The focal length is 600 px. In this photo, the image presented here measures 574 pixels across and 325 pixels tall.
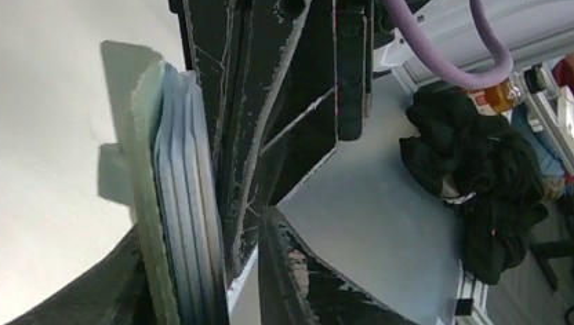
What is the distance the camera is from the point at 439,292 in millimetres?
896

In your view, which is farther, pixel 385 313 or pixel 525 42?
pixel 525 42

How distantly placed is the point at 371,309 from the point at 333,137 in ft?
0.46

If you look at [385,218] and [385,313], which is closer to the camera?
[385,313]

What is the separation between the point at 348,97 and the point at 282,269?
0.13 metres

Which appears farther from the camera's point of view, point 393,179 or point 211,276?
point 393,179

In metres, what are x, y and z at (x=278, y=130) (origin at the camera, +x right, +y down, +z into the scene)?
(-0.003, -0.011, 0.193)

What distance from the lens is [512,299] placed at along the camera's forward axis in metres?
3.31

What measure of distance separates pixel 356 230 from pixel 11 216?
1.484 ft

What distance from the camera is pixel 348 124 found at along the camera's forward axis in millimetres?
225

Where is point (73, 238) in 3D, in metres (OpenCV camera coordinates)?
(-0.170, 0.061, 0.461)

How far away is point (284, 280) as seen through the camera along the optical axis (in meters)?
0.10

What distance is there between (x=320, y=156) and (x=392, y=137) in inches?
27.46

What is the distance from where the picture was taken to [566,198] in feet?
14.84

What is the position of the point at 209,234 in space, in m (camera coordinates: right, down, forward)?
(-0.014, 0.012, 0.102)

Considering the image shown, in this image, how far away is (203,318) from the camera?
100 mm

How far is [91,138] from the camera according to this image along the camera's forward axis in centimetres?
49.4

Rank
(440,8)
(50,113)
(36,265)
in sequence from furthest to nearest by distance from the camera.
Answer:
(440,8) > (50,113) > (36,265)

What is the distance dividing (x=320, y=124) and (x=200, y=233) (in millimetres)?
124

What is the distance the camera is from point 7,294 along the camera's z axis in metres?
0.41

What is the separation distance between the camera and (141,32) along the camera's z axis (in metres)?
0.57

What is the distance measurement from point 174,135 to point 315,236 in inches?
24.19

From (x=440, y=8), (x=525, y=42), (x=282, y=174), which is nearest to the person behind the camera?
(x=282, y=174)
